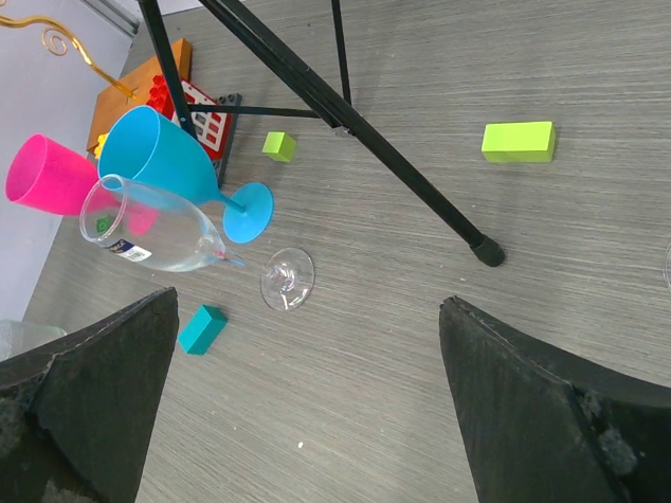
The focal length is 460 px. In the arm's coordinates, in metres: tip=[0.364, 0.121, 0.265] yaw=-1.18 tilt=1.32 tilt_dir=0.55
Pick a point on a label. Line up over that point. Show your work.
Label: at (122, 248)
Going straight down, the gripper lands at: (486, 379)
Error right in the image ≈ -0.180 m
Error up in the image ≈ 0.077 m
Image right, in the arm's axes = (cos(yaw), sin(yaw)) = (cos(-1.18), sin(-1.18)) = (0.381, -0.925)
Image up, in the arm's axes = (-sin(yaw), cos(yaw)) = (0.925, 0.381)
Move = error right × image right + error up × image up = -0.180 × (0.381, -0.925) + 0.077 × (0.925, 0.381) = (0.003, 0.196) m
New position = tip + move = (0.364, 0.121) + (0.003, 0.196) = (0.367, 0.317) m
Distance to move = √(0.003² + 0.196²) = 0.196 m
Lined up to begin with (within 0.02 m)? 0.196 ≥ 0.02, so no
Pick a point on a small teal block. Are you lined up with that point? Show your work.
Small teal block: at (200, 333)
Going straight down, the gripper lands at: (486, 379)
Error right in the image ≈ -0.282 m
Error up in the image ≈ 0.063 m
Image right, in the arm's axes = (cos(yaw), sin(yaw)) = (cos(-1.18), sin(-1.18)) = (0.381, -0.925)
Image up, in the arm's axes = (-sin(yaw), cos(yaw)) = (0.925, 0.381)
Move = error right × image right + error up × image up = -0.282 × (0.381, -0.925) + 0.063 × (0.925, 0.381) = (-0.049, 0.285) m
New position = tip + move = (0.364, 0.121) + (-0.049, 0.285) = (0.315, 0.406) m
Distance to move = √((-0.049)² + 0.285²) = 0.289 m
Lined up (within 0.02 m)? 0.289 ≥ 0.02, so no
